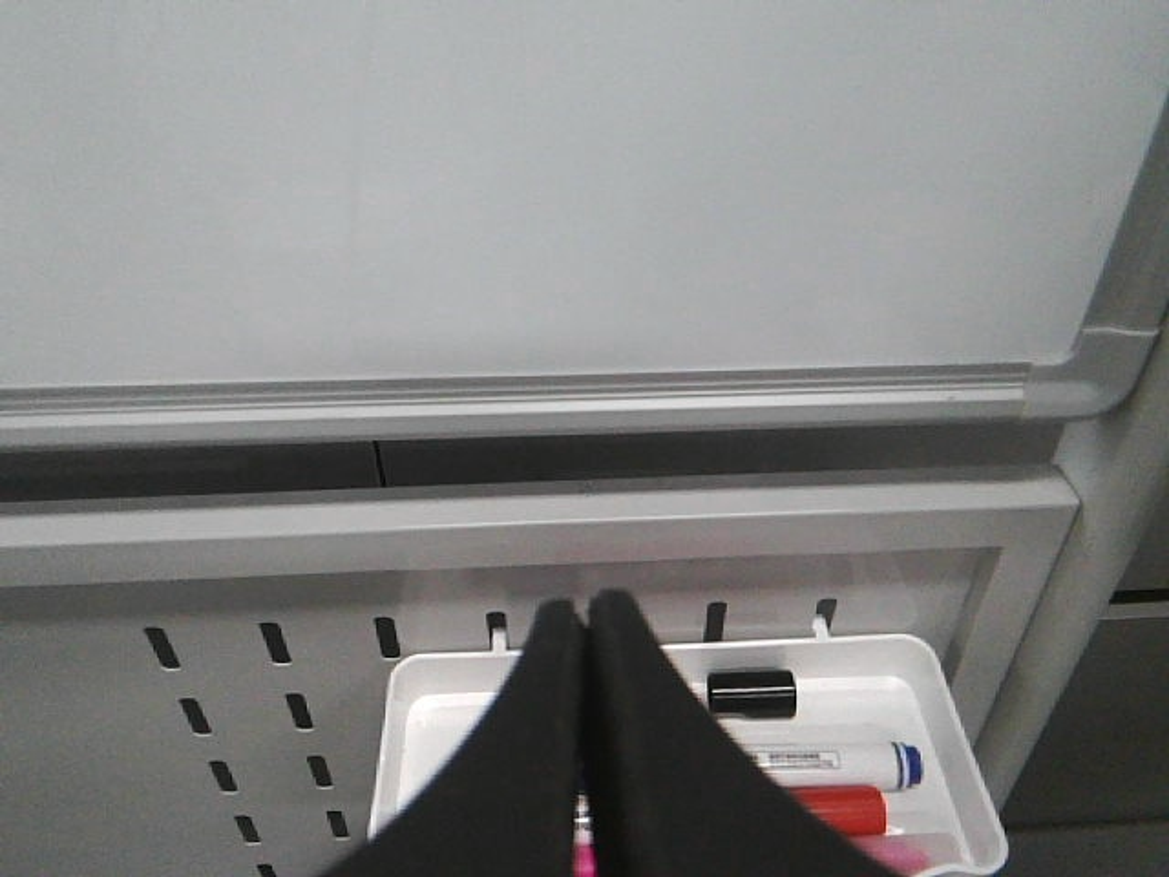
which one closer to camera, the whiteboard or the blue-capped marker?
the whiteboard
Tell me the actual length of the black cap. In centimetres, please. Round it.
I make the black cap about 3 cm.
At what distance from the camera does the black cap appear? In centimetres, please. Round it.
The camera is 33 cm from the black cap.
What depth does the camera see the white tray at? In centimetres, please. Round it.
The white tray sits about 34 cm away.
